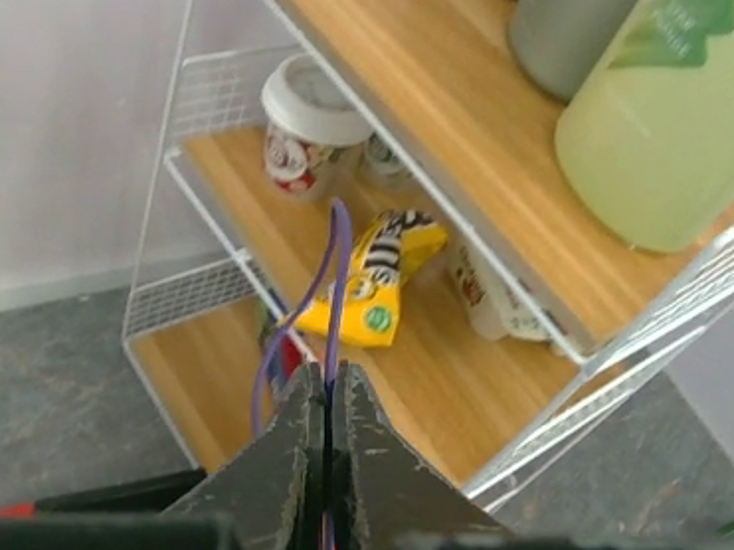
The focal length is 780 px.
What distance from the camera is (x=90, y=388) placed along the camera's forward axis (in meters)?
0.66

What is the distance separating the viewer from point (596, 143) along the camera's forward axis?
0.32m

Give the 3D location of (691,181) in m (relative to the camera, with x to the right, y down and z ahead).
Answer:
(0.124, -0.036, 0.301)

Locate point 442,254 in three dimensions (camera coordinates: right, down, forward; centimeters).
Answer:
(4.9, -1.4, 51.7)

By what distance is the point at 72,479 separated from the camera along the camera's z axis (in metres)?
0.60

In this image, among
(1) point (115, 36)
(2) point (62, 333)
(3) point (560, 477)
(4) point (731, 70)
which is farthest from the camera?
(3) point (560, 477)

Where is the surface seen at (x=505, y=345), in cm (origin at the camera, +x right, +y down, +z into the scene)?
(8.7, 4.4, 49.3)

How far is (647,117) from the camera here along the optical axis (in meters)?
0.30

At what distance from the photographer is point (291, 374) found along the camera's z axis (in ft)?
2.11

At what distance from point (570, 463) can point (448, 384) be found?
0.37 meters

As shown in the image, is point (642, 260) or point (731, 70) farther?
point (642, 260)

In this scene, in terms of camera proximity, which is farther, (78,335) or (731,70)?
(78,335)

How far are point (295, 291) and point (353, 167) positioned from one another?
11.0 cm

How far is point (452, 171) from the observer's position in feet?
1.06

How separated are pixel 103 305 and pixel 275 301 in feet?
1.01

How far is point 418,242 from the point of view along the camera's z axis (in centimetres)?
48.8

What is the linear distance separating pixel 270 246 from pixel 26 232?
29.1 centimetres

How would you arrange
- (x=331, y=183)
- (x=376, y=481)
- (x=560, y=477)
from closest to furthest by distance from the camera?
(x=376, y=481)
(x=331, y=183)
(x=560, y=477)

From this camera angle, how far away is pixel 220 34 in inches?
23.67

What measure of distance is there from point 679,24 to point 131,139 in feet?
1.55

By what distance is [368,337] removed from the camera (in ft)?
1.40

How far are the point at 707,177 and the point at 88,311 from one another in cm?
56.3

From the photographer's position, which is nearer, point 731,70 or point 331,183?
point 731,70
